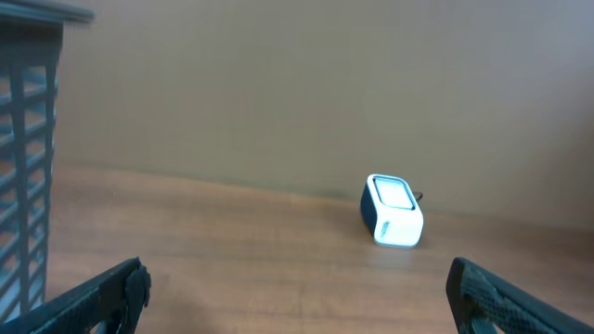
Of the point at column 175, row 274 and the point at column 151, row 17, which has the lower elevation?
The point at column 175, row 274.
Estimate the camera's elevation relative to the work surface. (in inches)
11.1 inches.
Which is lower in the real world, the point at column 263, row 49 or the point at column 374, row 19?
The point at column 263, row 49.
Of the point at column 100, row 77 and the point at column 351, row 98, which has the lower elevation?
The point at column 100, row 77.
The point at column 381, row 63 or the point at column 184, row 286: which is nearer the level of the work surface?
The point at column 184, row 286.
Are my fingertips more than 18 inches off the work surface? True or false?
False.
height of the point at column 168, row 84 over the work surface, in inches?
7.3 inches.
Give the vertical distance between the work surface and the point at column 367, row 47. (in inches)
12.8 inches.
